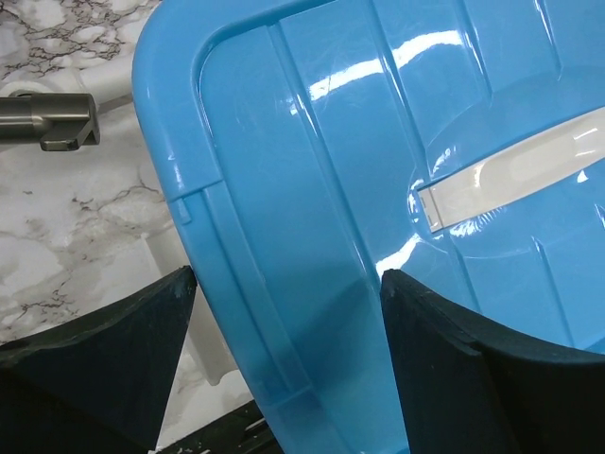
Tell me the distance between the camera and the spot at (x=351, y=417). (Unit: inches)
6.1
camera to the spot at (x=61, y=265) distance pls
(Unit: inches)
11.5
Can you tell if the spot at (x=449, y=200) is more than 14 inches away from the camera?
no
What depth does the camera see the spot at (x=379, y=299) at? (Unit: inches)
6.2
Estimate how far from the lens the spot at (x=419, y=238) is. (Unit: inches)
6.4
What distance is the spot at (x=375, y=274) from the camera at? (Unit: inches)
6.2
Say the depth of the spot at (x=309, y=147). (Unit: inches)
5.9
